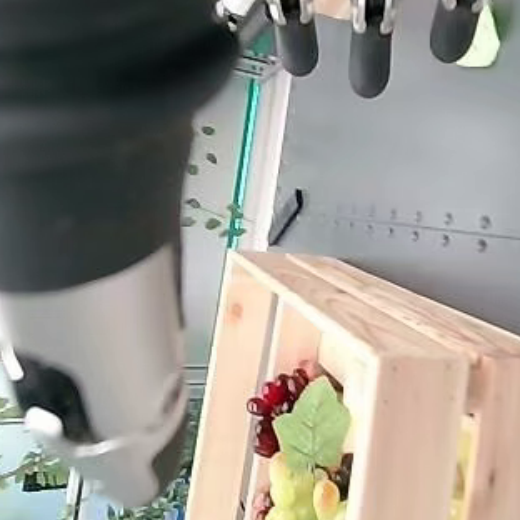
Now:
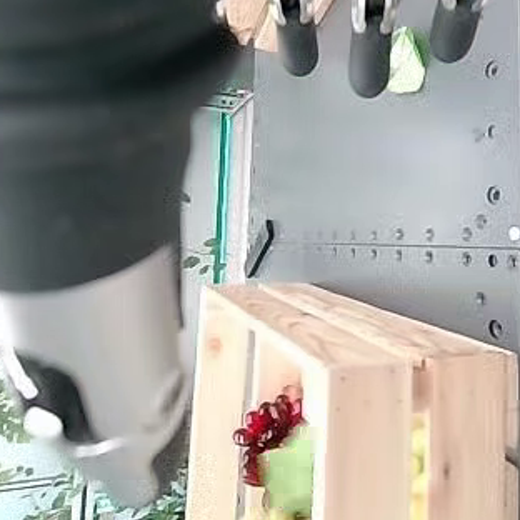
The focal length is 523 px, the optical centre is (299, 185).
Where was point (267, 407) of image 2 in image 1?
[284, 379]
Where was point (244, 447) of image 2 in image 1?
[257, 416]
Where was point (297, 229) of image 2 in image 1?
[328, 201]
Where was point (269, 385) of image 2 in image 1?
[285, 357]
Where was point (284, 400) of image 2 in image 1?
[301, 375]
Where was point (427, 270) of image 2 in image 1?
[478, 260]
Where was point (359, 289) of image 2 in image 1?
[394, 271]
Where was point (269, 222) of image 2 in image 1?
[298, 192]
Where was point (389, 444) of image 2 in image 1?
[436, 444]
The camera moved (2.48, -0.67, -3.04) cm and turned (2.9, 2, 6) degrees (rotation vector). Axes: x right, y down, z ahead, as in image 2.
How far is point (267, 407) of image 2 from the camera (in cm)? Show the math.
Same point in image 1: (284, 379)
Lens distortion: small
Corrected for the turn = (284, 379) rotated by (-2.9, -2, -6) degrees = (287, 411)
Parallax in x = 287 - 267 = 20 px
Pixels from centre = 287 - 299 = -12 px
Depth = (focal length · move right - pixels from centre · move ahead) / parallax = (523 · 2.48 - (-12) · (-3.04)) / 20 = (1297.04 - 36.48) / 20 = 1260.56 / 20 = 63.0 cm
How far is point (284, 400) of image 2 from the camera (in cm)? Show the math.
Same point in image 1: (301, 375)
Lens distortion: small
Corrected for the turn = (301, 375) rotated by (-2.9, -2, -6) degrees = (304, 405)
Parallax in x = 304 - 284 = 20 px
Pixels from centre = 304 - 299 = 5 px
Depth = (focal length · move right - pixels from centre · move ahead) / parallax = (523 · 2.48 - 5 · (-3.04)) / 20 = (1297.04 - (-15.2)) / 20 = 1312.24 / 20 = 65.6 cm
